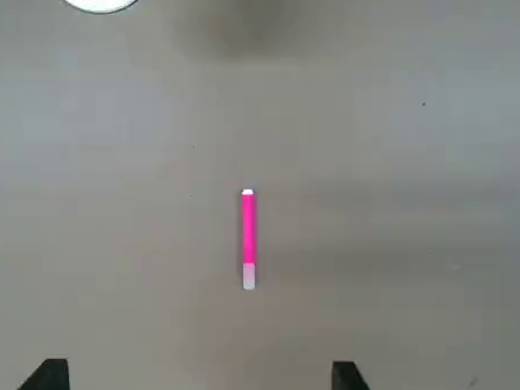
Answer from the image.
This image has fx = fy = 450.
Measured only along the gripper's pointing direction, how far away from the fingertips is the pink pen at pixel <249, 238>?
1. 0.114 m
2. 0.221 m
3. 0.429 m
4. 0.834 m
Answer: 3
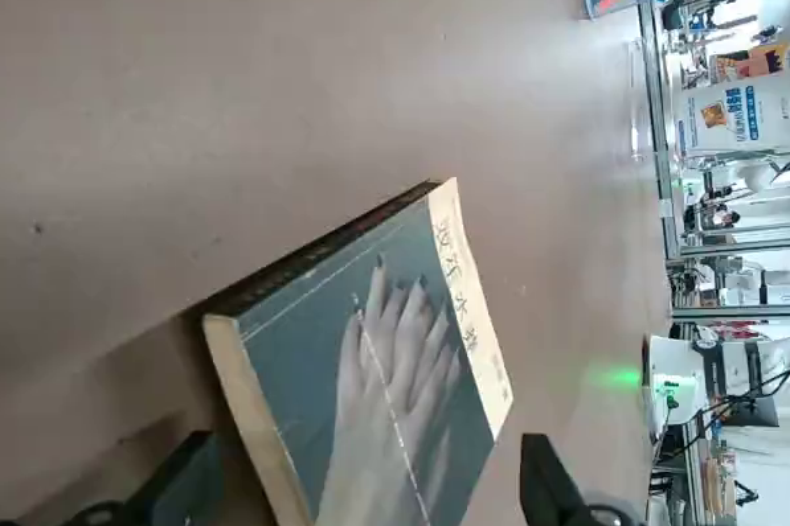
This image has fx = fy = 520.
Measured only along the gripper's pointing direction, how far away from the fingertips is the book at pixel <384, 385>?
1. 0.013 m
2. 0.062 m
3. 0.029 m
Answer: 2
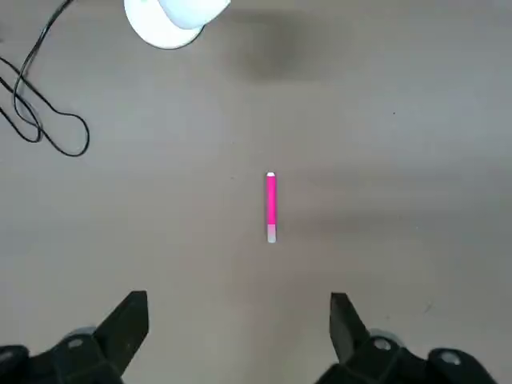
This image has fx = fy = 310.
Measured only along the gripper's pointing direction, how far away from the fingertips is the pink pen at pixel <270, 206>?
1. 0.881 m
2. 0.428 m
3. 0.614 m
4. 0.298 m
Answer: 2
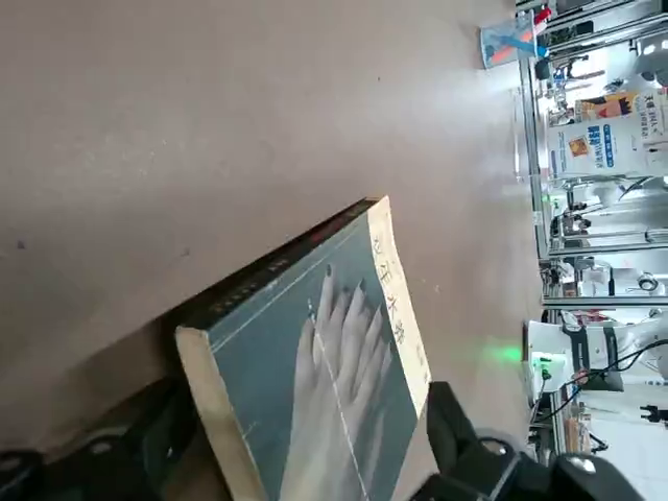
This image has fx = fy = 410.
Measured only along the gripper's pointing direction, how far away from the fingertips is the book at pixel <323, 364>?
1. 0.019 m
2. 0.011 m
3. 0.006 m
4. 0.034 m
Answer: 4
